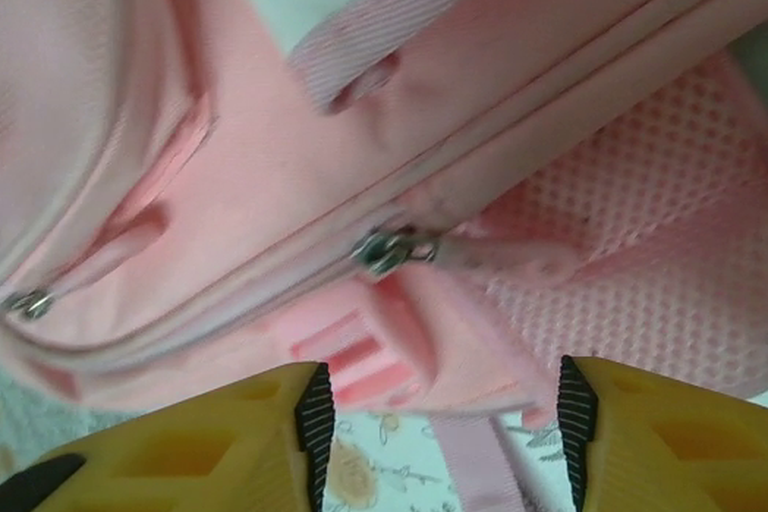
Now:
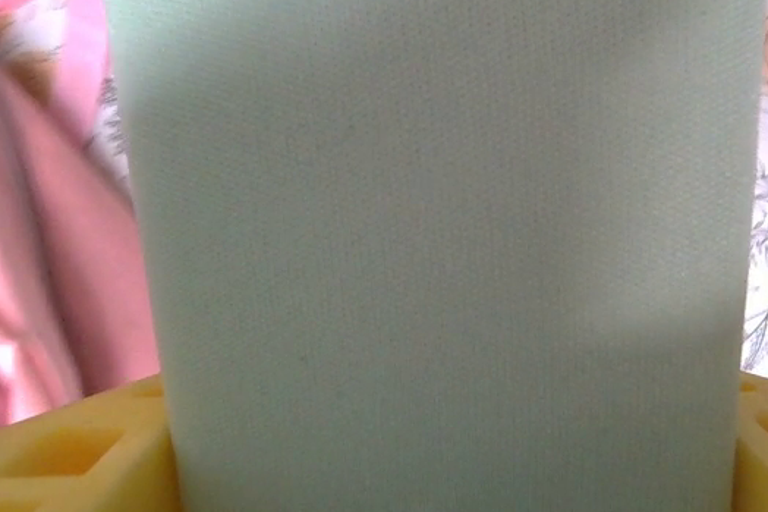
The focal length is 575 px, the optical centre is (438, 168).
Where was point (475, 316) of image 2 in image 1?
out of view
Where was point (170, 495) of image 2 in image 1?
on the gripper
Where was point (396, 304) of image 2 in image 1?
out of view
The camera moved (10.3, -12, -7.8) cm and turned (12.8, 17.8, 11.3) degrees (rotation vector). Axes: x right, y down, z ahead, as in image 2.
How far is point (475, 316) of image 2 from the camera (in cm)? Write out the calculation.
Match in image 1: out of view, so can't triangulate
Estimated depth ~ 6.1 cm
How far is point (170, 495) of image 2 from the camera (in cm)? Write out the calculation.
Match in image 1: it moves with the camera, so can't triangulate
Estimated depth ~ 6.5 cm
